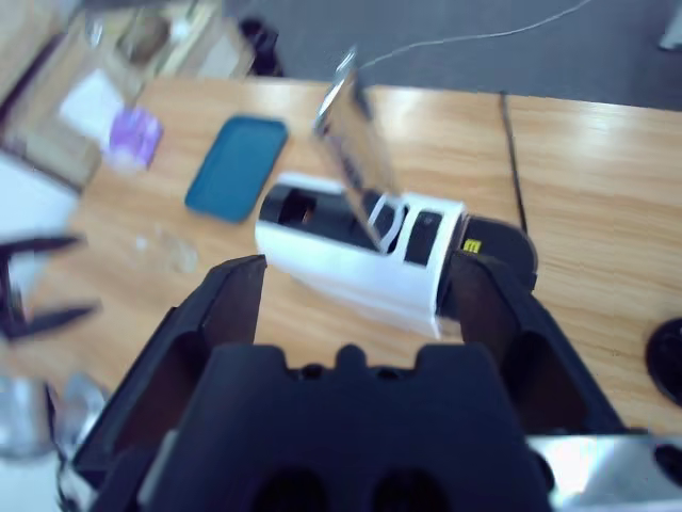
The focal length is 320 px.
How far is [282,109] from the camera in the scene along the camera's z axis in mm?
664

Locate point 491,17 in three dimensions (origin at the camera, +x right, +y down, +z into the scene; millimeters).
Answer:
(700, -1251, 1539)

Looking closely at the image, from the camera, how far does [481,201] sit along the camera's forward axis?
47.9cm

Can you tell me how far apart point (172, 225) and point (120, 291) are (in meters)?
0.17

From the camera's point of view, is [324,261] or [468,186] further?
[468,186]

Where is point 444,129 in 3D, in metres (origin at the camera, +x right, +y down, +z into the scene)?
(0.161, -0.240, 0.537)

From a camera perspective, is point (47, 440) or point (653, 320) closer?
point (653, 320)

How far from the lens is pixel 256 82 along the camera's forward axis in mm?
716

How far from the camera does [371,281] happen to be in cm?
28.2

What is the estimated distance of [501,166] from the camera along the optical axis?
0.49 meters

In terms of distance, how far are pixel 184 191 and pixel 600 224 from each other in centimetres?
74.4

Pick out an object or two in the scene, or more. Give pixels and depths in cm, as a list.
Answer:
- white machine (362, 262): 27.6 cm
- tray (236, 168): 65.1 cm

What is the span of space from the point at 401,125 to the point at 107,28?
5.850 ft

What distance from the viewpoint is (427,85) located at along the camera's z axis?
4.967 ft

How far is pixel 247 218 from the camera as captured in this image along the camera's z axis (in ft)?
1.98

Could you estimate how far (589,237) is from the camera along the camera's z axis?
421mm

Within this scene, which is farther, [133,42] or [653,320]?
[133,42]
